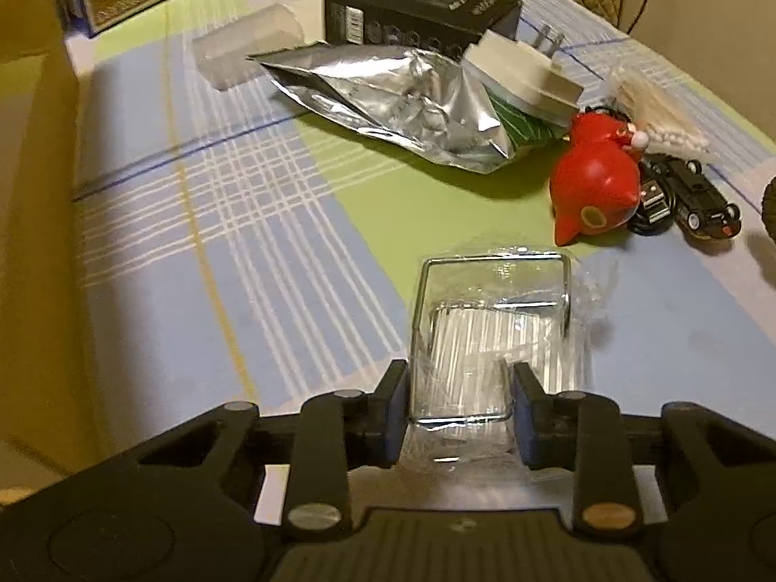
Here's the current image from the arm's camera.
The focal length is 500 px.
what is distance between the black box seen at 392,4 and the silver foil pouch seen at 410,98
4 inches

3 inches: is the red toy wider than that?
no

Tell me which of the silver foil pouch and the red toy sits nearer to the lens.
the red toy

